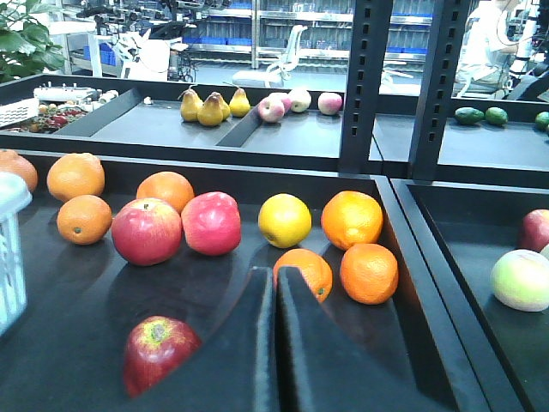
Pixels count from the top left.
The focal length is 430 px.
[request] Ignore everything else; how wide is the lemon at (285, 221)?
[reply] 80 millimeters, roughly.
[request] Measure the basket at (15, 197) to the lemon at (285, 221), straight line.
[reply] I'd say 341 millimeters.
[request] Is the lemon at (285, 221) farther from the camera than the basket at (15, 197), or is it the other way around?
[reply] The lemon is the more distant one.
